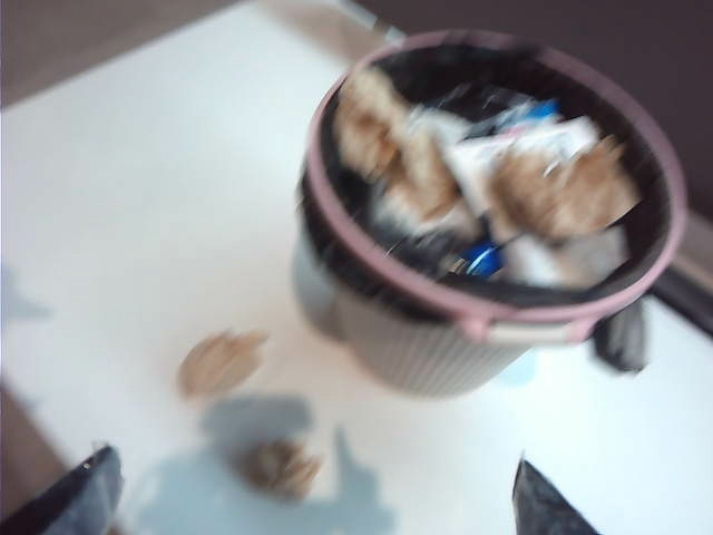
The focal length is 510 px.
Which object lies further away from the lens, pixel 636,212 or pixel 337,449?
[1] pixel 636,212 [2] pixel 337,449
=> 2
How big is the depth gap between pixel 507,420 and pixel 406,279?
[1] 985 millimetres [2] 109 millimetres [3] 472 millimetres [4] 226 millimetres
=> 4
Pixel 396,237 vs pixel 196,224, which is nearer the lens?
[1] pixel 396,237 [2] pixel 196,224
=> 1
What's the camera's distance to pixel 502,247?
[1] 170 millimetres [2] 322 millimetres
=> 2
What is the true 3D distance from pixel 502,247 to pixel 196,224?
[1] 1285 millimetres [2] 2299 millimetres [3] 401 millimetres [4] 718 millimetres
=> 3
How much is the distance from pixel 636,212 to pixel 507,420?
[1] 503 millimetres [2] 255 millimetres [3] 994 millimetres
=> 2
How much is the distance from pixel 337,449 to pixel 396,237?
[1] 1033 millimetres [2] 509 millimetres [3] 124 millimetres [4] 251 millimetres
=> 4
